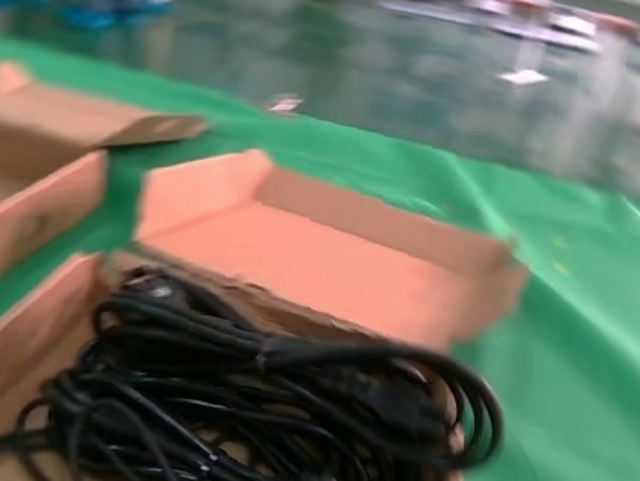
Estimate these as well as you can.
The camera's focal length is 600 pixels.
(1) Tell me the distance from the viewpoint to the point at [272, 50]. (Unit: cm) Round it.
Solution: About 349 centimeters from the camera.
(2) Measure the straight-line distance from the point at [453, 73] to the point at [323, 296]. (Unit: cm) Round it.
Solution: It comes to 337 centimeters.
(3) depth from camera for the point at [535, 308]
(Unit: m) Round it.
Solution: The point at [535, 308] sits about 0.47 meters away.
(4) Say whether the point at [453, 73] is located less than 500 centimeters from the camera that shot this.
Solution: Yes.
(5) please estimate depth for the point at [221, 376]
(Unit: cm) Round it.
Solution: Roughly 32 centimeters.
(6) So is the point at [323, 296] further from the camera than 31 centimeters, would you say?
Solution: Yes.
